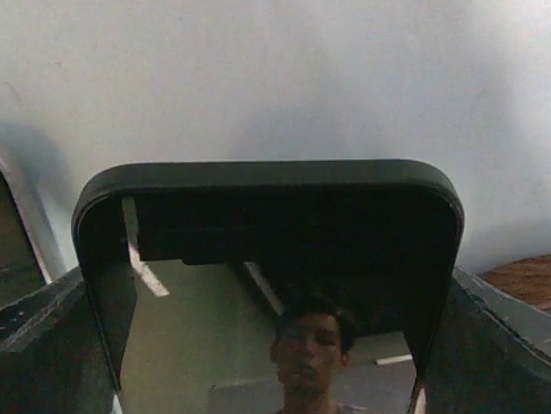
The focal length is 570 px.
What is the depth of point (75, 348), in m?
0.105
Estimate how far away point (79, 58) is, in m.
0.128
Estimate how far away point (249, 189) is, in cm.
9.8
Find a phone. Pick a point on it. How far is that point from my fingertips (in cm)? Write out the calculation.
Where the fingertips would meet: at (269, 260), depth ≈ 14.9 cm
Phone: at (269, 266), depth ≈ 10.7 cm
Ahead = object depth − fingertip depth = 10.7 − 14.9 = -4.2 cm
Right of the fingertips ≈ 0.0 cm
Down from the fingertips ≈ -0.4 cm
Total distance = √(ahead² + right² + down²) = √((-4.2)² + 0.0² + (-0.4)²) = 4.2 cm
